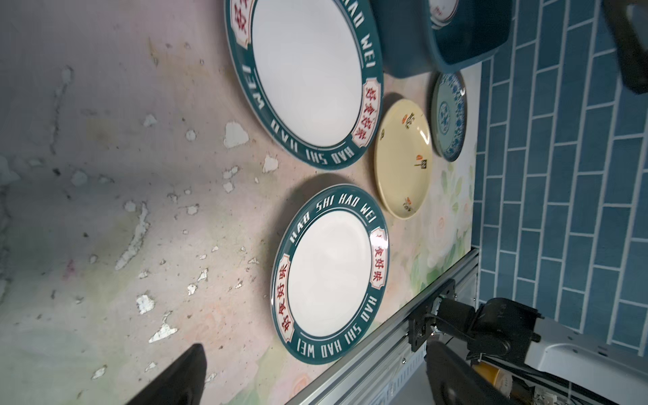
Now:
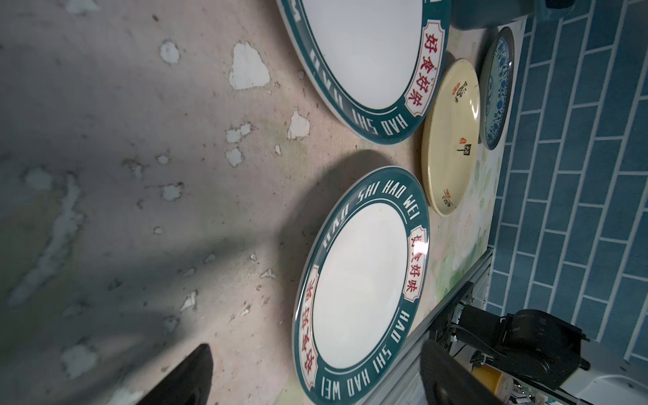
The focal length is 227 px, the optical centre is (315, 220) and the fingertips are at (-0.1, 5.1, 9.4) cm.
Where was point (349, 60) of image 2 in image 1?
[304, 120]
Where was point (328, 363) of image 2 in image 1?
[304, 330]
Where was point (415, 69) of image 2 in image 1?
[359, 113]
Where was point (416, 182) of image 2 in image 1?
[368, 194]
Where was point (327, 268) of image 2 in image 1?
[297, 258]
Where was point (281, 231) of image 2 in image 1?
[261, 232]
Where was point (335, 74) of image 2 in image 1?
[292, 130]
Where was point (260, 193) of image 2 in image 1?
[246, 208]
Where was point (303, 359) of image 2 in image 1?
[280, 320]
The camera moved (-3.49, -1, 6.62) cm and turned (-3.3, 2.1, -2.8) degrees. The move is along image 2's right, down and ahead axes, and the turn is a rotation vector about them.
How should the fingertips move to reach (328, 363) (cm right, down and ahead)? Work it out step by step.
Same point in image 1: (304, 330)
Lens distortion: small
Corrected for the turn = (304, 330) rotated by (3.3, -2.1, 2.8) degrees = (291, 314)
Shift in y = 314 - 363 = -49 px
Pixels from centre = 314 - 220 = 94 px
Depth = (focal length · move down - pixels from centre · move ahead) / shift = (227 · (-1) - 94 · 6.62) / (-49) = (-227 - 622.28) / (-49) = -849.28 / (-49) = 17.3 cm
Right of the camera ≈ 1.1 cm
Down from the camera ≈ 10.1 cm
Offset = (right, down, depth) - fingertips = (1.1, 10.1, 17.3) - (-0.1, 5.1, 9.4) = (1.2, 5.0, 7.9) cm
Between the fingers? no
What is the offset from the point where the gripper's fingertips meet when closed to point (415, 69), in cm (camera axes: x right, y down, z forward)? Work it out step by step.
Same point in image 1: (359, 113)
Lens distortion: small
Corrected for the turn = (359, 113) rotated by (3.3, -2.1, 2.8) degrees = (357, 100)
Shift in x = 357 - 415 = -58 px
Pixels from centre = 357 - 315 = 42 px
Depth = (focal length · move right - pixels from centre · move ahead) / shift = (227 · (-3.49) - 42 · 6.62) / (-58) = (-792.23 - 278.04) / (-58) = -1070.27 / (-58) = 18.5 cm
Right of the camera ≈ 8.1 cm
Down from the camera ≈ -11.7 cm
Offset = (right, down, depth) - fingertips = (8.1, -11.7, 18.5) - (-0.1, 5.1, 9.4) = (8.2, -16.8, 9.1) cm
Between the fingers? no
